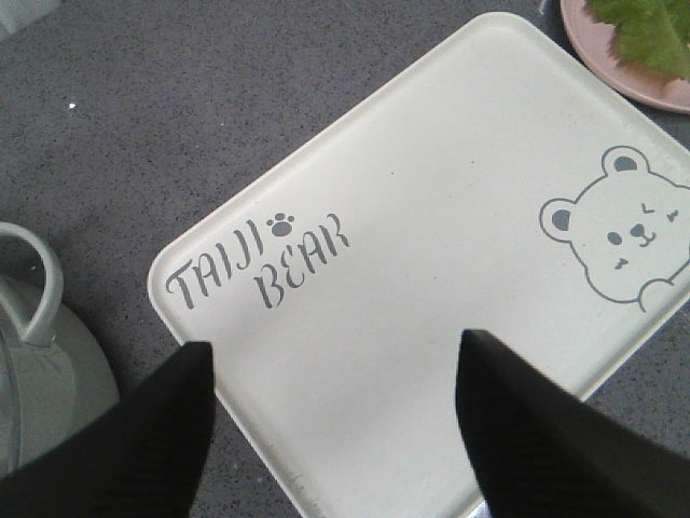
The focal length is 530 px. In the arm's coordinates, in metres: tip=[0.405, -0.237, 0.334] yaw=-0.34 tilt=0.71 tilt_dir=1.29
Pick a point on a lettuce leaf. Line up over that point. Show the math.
Lettuce leaf: at (652, 27)
Going straight down, the gripper lands at: (342, 401)
Gap right in the image ≈ 0.250 m
Gap up in the image ≈ 0.289 m
Image right, in the arm's axes = (cos(yaw), sin(yaw)) = (cos(-0.34), sin(-0.34)) = (0.943, -0.333)
Image up, in the arm's axes = (-sin(yaw), cos(yaw)) = (0.333, 0.943)
Move = gap right · image right + gap up · image up = 0.250 · (0.943, -0.333) + 0.289 · (0.333, 0.943) = (0.332, 0.189) m
Goal = tip + move = (0.405, -0.237) + (0.332, 0.189) = (0.737, -0.048) m
Length of the move = √(0.332² + 0.189²) = 0.382 m
Already lined up (within 0.02 m)? 0.382 ≥ 0.02, so no
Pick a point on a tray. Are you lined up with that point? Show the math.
Tray: at (494, 194)
Going straight down, the gripper lands at: (342, 401)
Gap right in the image ≈ 0.116 m
Gap up in the image ≈ 0.151 m
Image right, in the arm's axes = (cos(yaw), sin(yaw)) = (cos(-0.34), sin(-0.34)) = (0.943, -0.333)
Image up, in the arm's axes = (-sin(yaw), cos(yaw)) = (0.333, 0.943)
Move = gap right · image right + gap up · image up = 0.116 · (0.943, -0.333) + 0.151 · (0.333, 0.943) = (0.160, 0.104) m
Goal = tip + move = (0.405, -0.237) + (0.160, 0.104) = (0.565, -0.133) m
Length of the move = √(0.160² + 0.104²) = 0.191 m
Lined up (within 0.02 m)? 0.191 ≥ 0.02, so no
